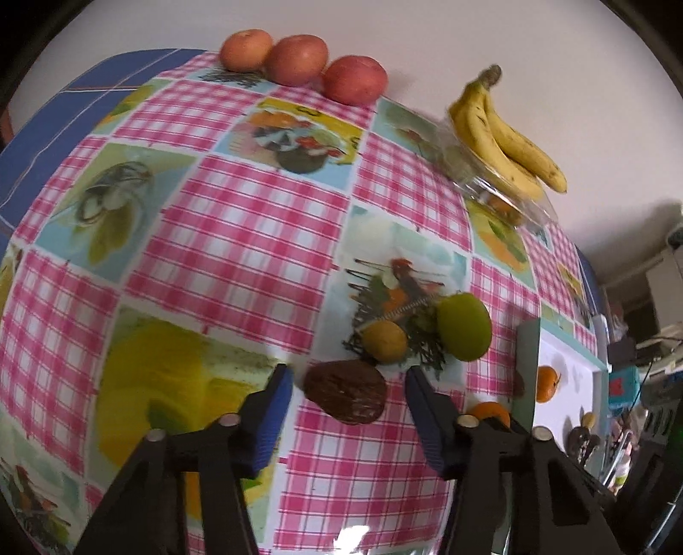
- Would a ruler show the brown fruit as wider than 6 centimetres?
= No.
